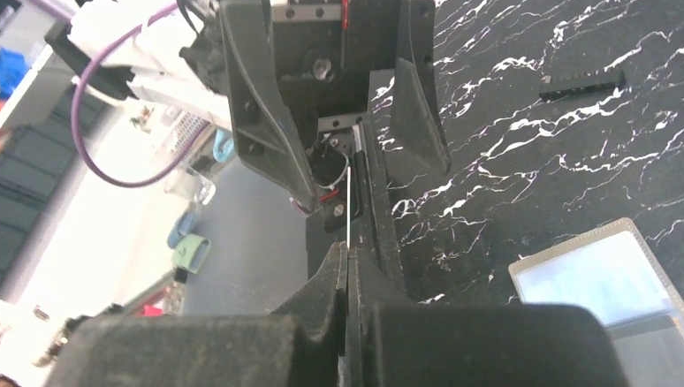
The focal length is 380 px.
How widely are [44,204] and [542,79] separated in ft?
8.187

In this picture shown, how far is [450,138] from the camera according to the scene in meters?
0.489

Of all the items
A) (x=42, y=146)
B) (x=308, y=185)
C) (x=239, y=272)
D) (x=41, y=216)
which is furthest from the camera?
(x=42, y=146)

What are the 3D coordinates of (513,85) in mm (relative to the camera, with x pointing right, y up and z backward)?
(209, 131, -458)

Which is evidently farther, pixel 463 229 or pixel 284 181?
pixel 463 229

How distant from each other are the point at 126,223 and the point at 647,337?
6.333 ft

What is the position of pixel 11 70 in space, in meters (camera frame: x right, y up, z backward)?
(-2.100, 0.783, -2.500)

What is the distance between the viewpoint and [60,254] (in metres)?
1.958

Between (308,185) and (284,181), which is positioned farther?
(284,181)

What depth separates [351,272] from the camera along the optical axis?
10.6 cm

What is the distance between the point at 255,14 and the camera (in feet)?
0.705

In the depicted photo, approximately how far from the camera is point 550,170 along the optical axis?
1.222 feet

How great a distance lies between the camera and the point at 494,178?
414 millimetres

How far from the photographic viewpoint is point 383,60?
0.901 feet

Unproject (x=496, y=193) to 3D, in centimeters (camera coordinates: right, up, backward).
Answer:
(16.5, 0.0, -40.3)

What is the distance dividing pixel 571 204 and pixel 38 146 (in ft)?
8.988

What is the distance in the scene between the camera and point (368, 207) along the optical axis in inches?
21.09

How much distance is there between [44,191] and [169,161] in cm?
159.7

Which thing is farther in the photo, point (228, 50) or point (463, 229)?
point (463, 229)

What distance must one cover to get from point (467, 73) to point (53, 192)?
2.434m

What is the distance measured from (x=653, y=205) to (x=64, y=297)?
205.8 cm

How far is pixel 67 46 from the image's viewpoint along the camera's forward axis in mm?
441

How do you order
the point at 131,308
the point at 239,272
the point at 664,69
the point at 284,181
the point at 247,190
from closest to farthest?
the point at 284,181, the point at 664,69, the point at 239,272, the point at 247,190, the point at 131,308
